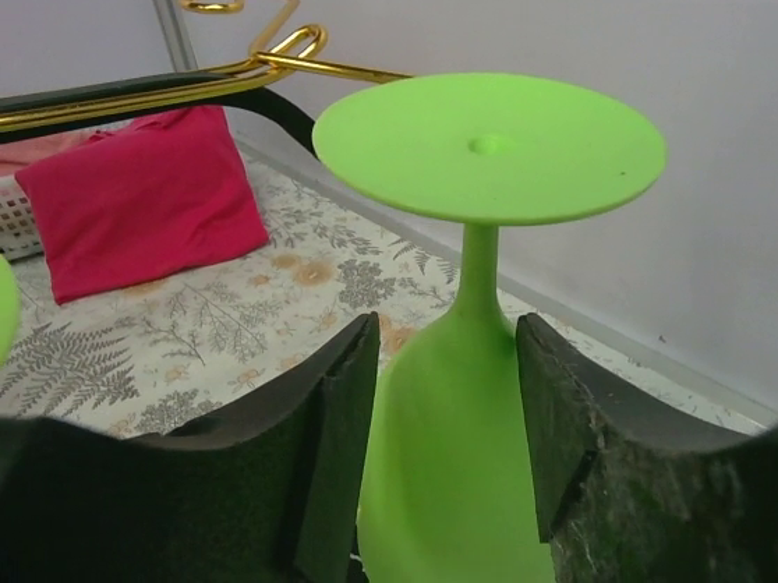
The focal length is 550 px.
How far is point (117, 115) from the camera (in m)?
0.16
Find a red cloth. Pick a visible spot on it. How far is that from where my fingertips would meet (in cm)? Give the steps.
Where the fingertips would meet: pixel (448, 322), depth ≈ 14.9 cm
Red cloth: pixel (147, 202), depth ≈ 56.6 cm
Ahead = object depth - fingertip depth = 56.6 - 14.9 = 41.7 cm
Right of the fingertips ≈ -31.7 cm
Down from the fingertips ≈ -7.2 cm
Distance = √(ahead² + right² + down²) = √(41.7² + (-31.7)² + (-7.2)²) = 52.9 cm
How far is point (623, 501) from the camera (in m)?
0.06
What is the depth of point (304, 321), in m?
0.50
